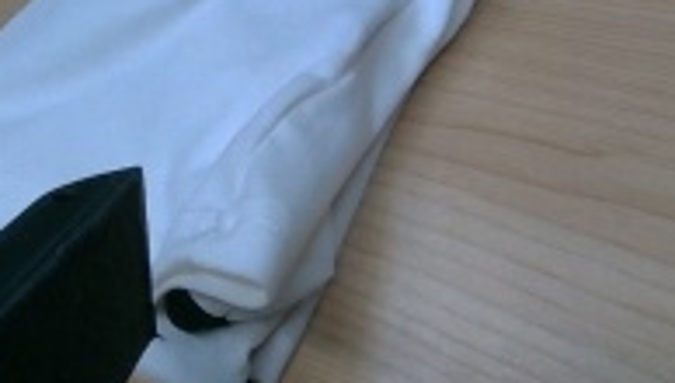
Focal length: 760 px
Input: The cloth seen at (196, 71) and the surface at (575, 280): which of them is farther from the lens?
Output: The cloth seen at (196, 71) is deeper.
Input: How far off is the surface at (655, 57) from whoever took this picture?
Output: 227 mm or so.
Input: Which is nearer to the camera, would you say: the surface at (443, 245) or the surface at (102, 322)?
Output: That's the surface at (102, 322).
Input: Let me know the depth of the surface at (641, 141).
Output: It's roughly 206 mm from the lens.
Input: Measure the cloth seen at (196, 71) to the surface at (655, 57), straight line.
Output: Around 140 mm, point to point.
